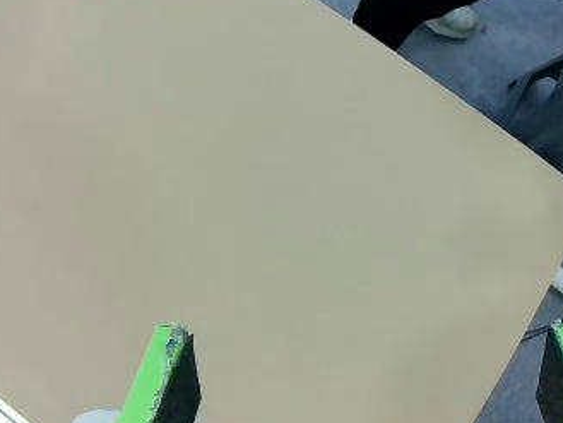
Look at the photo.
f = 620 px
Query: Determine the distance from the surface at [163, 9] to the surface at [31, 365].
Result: 43.9 centimeters
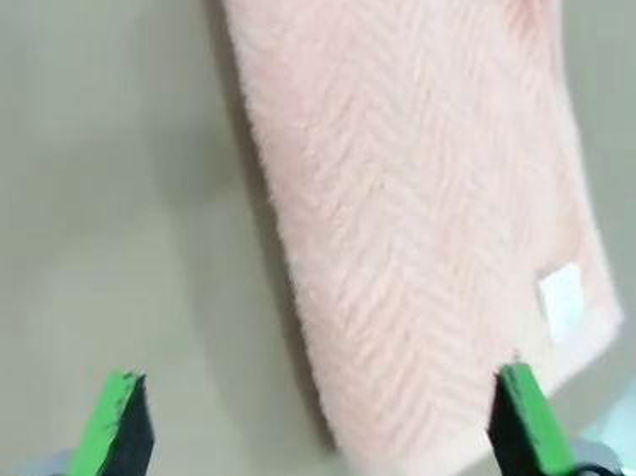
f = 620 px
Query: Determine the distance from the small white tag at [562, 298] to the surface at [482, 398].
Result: 8.1 centimeters
